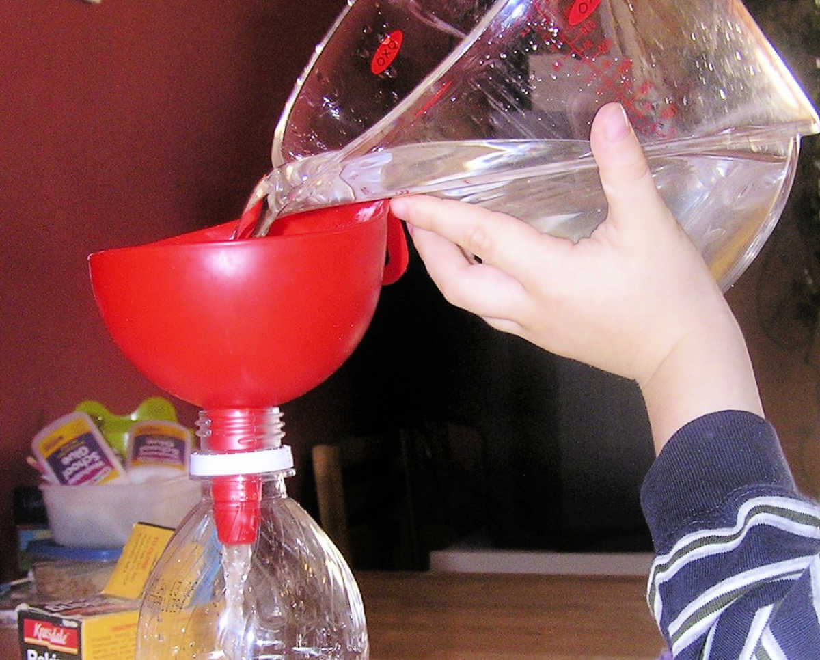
The red plastic funnel closer than 28 cm to the lens?
No.
Please tell me the depth of the white plastic ring as seen from the camera. Use a full sentence.
Relative to the camera, the white plastic ring sits at a depth of 49.3 cm.
So how far is the red plastic funnel at pixel x=249, y=304 from the white plastic ring at pixel x=242, y=462? Use a full sentence.
The red plastic funnel at pixel x=249, y=304 and the white plastic ring at pixel x=242, y=462 sit about 6.2 cm from each other.
Could you estimate how far the spot at x=400, y=202 is from the camera? Use a full sentence.
The camera is separated from the spot at x=400, y=202 by 49.3 cm.
